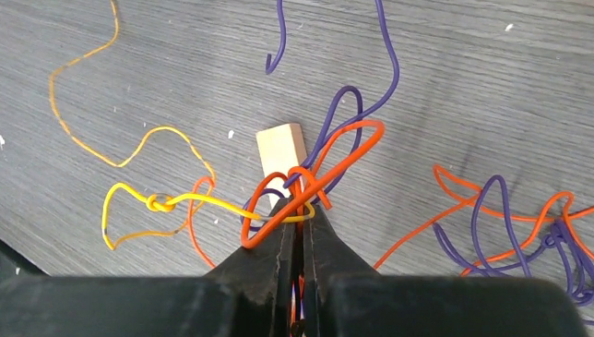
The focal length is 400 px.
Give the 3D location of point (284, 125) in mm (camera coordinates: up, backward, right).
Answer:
(26, -236, -7)

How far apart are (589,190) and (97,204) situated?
34.3cm

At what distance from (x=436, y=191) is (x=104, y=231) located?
0.874 ft

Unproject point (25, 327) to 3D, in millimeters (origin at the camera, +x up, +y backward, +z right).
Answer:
(-13, -32, -22)

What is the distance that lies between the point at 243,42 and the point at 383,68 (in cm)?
9.6

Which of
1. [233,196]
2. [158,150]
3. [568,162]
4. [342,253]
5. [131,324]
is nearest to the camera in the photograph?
[131,324]

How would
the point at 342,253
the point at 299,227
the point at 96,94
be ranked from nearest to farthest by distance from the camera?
the point at 342,253, the point at 299,227, the point at 96,94

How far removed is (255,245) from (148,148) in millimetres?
234

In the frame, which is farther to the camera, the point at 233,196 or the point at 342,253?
the point at 233,196

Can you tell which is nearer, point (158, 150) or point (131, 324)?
point (131, 324)

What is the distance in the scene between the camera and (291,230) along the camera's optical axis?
0.364 feet

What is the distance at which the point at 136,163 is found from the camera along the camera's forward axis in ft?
1.025

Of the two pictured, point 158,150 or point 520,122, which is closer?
point 520,122

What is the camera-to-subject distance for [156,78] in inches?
11.68

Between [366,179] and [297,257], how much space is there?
0.437ft

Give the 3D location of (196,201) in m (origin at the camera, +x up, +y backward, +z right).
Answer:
(-0.024, -0.288, -0.072)

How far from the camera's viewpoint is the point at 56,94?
351mm

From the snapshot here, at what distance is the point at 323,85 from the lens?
23.6 cm

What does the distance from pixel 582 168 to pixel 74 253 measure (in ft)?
1.255

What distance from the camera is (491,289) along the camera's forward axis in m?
0.034

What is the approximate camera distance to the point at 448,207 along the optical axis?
0.209m

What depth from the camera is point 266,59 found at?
25.2 centimetres

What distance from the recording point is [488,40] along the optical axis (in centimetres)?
19.3
